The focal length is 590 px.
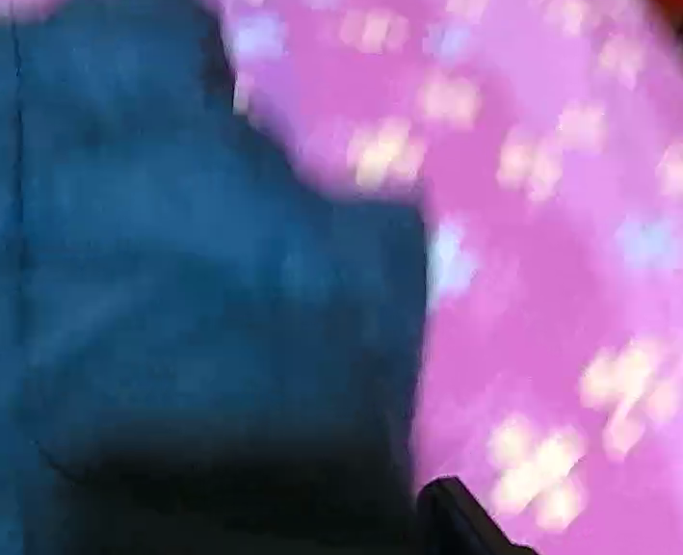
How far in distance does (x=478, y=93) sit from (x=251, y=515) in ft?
0.963

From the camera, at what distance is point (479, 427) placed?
0.617 feet

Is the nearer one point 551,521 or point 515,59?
point 551,521

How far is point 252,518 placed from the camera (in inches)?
4.19

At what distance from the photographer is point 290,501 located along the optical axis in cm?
11.0

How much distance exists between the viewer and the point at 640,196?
0.293 metres

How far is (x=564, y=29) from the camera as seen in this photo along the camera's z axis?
40.3cm

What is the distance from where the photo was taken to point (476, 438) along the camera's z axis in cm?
18.5

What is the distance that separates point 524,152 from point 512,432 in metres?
0.165

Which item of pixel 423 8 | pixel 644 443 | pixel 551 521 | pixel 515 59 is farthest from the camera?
pixel 423 8

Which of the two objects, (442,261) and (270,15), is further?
(270,15)

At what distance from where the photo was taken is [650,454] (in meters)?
0.191

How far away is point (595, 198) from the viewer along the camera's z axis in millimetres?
285

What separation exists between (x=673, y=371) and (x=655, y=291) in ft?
0.140

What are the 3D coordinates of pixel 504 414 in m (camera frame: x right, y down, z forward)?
(0.057, 0.045, 0.193)

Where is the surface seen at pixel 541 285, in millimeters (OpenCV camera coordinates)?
(84, 2, 236)

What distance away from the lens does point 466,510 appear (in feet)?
0.339

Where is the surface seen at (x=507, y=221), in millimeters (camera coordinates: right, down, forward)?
(76, -25, 260)

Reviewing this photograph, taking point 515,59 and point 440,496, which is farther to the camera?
point 515,59

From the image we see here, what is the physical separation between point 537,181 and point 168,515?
0.244 m

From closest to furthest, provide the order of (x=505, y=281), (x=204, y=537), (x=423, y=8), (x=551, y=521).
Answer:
(x=204, y=537) < (x=551, y=521) < (x=505, y=281) < (x=423, y=8)

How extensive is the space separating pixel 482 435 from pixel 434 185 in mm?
123

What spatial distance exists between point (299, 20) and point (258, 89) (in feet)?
0.329
